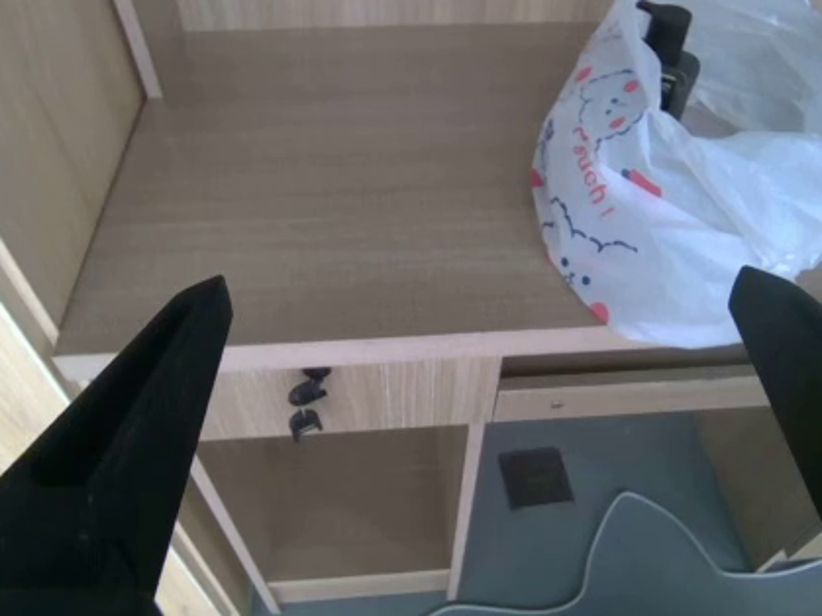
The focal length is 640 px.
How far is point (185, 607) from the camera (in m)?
0.84
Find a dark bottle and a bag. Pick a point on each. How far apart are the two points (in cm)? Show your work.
Dark bottle: pixel (667, 16), depth ≈ 50.2 cm
Bag: pixel (752, 185), depth ≈ 36.1 cm
Offset across the image ≈ 16.7 cm
Depth offset = 50.2 - 36.1 = 14.1 cm
Straight-line distance = √(offset across the image² + depth offset²) = √(16.7² + 14.1²) = 21.9 cm
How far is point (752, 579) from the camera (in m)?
1.06
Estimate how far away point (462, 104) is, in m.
0.64
